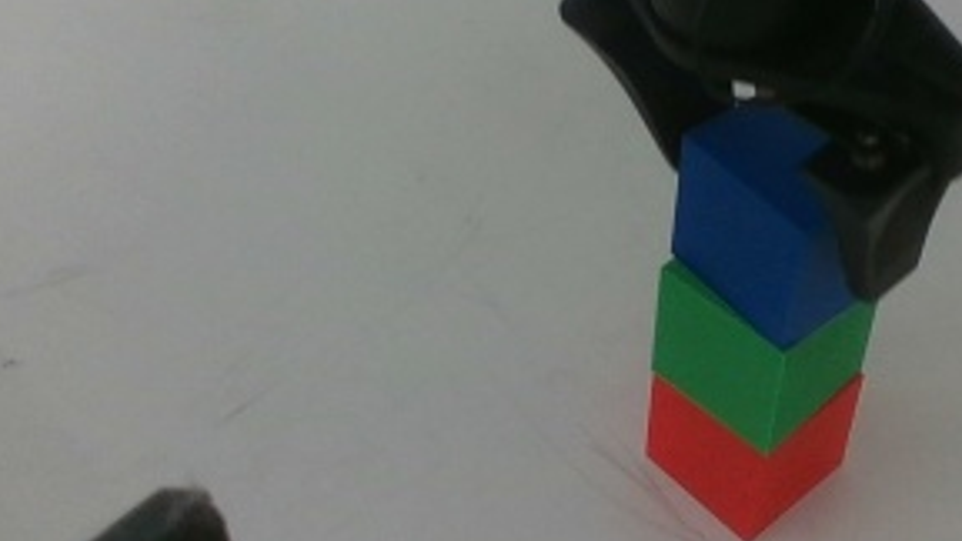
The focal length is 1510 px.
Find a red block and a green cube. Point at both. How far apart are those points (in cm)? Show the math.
Red block: pixel (743, 485), depth ≈ 49.6 cm
Green cube: pixel (759, 385), depth ≈ 45.8 cm
Difference in the image plane ≈ 3.8 cm
Depth difference = 49.6 - 45.8 = 3.8 cm
Distance = √(difference in the image plane² + depth difference²) = √(3.8² + 3.8²) = 5.4 cm
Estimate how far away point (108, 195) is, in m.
0.608
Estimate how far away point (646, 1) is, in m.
0.363
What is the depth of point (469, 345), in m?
0.566
